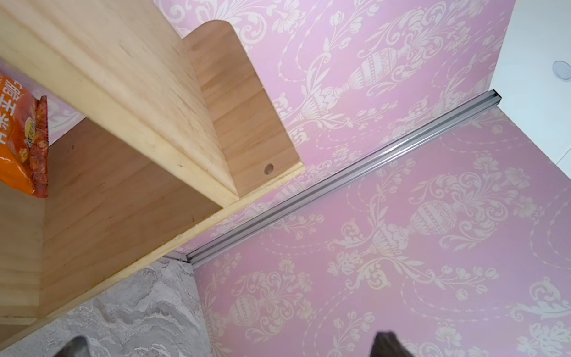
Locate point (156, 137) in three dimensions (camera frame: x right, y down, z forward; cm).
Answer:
(-6.5, -1.9, 14.6)

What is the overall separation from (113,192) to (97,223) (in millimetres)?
31

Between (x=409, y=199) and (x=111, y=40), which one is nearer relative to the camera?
(x=111, y=40)

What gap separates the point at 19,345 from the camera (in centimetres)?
39.3

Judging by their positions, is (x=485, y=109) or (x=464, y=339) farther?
(x=485, y=109)

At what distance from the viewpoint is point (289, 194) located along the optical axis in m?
0.929

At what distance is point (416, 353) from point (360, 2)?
699mm

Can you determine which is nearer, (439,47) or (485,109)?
(439,47)

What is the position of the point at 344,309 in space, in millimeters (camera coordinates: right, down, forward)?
(142, 316, 837)

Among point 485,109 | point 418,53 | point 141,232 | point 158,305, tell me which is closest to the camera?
point 141,232

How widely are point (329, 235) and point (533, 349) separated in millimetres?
448

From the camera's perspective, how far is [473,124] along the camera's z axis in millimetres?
902

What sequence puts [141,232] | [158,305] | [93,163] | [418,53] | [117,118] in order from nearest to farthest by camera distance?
[117,118]
[141,232]
[93,163]
[418,53]
[158,305]

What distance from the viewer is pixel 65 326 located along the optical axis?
47.4 centimetres

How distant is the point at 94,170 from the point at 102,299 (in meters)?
0.404

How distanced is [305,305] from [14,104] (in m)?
0.786

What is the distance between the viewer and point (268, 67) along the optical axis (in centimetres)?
51.9

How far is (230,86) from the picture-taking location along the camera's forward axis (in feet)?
0.877

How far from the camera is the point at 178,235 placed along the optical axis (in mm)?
228

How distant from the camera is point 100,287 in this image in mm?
241

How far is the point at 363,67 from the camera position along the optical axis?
622 millimetres

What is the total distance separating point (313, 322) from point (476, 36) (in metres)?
0.711

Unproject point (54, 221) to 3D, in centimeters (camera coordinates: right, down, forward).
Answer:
(-24.1, 4.2, 28.6)
